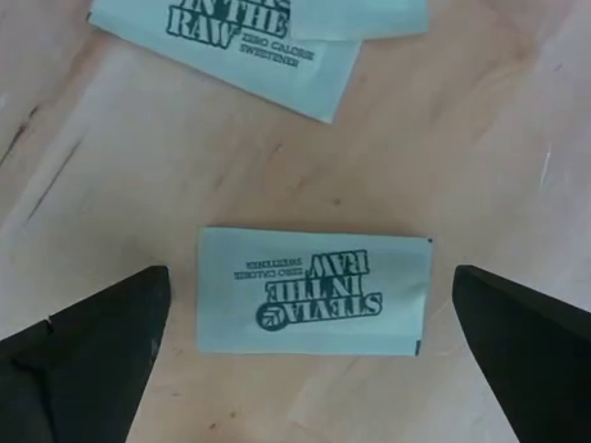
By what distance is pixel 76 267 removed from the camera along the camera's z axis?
0.11 metres

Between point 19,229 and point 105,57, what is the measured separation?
0.158 ft

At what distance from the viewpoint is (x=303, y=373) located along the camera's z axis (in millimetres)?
118

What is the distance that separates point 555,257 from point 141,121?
0.12 m

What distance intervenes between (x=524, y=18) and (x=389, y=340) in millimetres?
93

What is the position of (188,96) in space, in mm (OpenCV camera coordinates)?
(-27, -31, 103)

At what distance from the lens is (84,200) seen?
103 mm

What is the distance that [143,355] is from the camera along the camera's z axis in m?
0.09

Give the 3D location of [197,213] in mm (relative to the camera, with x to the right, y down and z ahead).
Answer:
(-25, -2, 107)

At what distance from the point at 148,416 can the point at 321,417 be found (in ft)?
0.16

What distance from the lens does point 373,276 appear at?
11.5 centimetres

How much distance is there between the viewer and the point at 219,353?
0.11 metres

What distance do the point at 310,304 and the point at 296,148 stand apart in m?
0.04

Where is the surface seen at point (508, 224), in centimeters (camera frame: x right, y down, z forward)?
(5.9, 0.1, 11.8)

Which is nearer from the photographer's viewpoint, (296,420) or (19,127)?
(19,127)

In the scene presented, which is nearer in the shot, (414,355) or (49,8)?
(49,8)

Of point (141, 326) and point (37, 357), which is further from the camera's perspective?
point (141, 326)

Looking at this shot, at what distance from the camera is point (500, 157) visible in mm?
115

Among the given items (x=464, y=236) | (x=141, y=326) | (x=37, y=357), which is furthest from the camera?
(x=464, y=236)

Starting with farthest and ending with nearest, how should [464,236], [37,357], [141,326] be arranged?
[464,236] > [141,326] > [37,357]

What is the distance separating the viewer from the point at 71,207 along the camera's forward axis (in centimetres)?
10.3

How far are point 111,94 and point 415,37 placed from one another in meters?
0.08

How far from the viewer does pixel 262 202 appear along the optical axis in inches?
4.29
